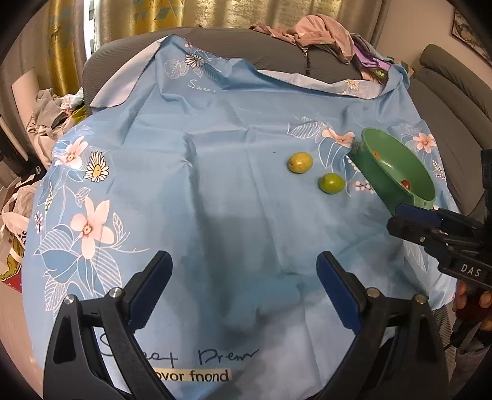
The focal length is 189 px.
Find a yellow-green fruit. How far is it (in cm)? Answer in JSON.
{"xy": [300, 162], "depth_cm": 28.7}
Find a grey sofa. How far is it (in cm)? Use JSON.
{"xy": [277, 49], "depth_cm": 47.3}
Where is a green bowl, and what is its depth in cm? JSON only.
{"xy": [397, 160], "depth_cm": 34.1}
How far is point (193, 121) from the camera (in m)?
0.329
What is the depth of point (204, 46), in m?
0.395
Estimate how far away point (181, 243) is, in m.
0.197
